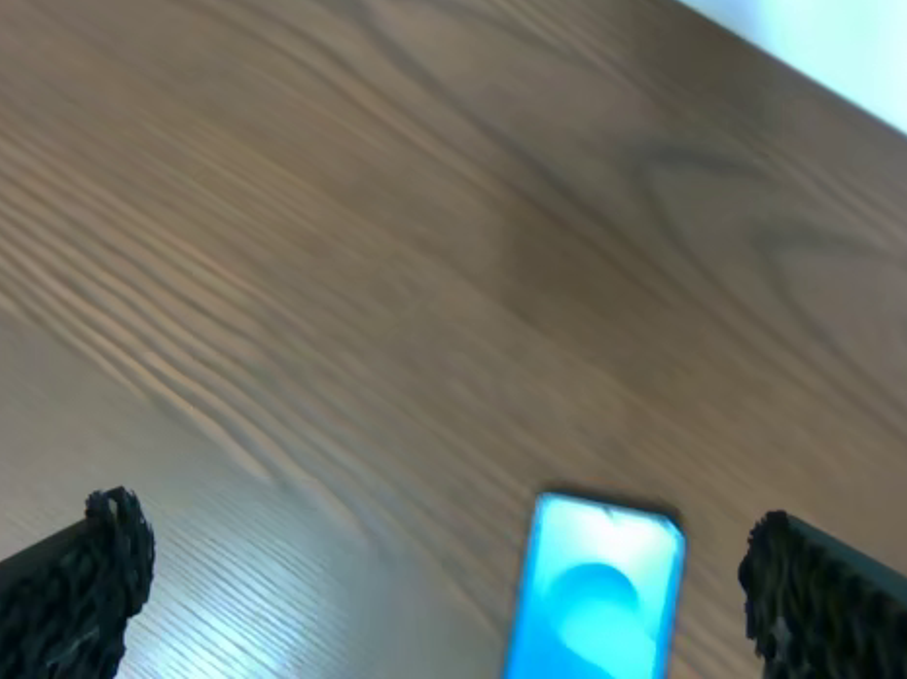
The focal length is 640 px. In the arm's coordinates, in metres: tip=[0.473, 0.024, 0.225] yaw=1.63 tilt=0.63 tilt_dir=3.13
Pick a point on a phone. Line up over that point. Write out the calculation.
Phone: at (604, 563)
Where the gripper would land: (421, 474)
Error right in the image ≈ 0.089 m
Error up in the image ≈ -0.041 m
Image right, in the arm's axes = (cos(yaw), sin(yaw)) = (cos(1.63), sin(1.63)) = (-0.059, 0.998)
Image up, in the arm's axes = (-sin(yaw), cos(yaw)) = (-0.998, -0.059)
Move = error right × image right + error up × image up = 0.089 × (-0.059, 0.998) + (-0.041) × (-0.998, -0.059) = (0.036, 0.091) m
Goal = tip + move = (0.473, 0.024) + (0.036, 0.091) = (0.509, 0.115) m
Length of the move = √(0.036² + 0.091²) = 0.098 m
Already lined up (within 0.02 m)? 0.098 ≥ 0.02, so no
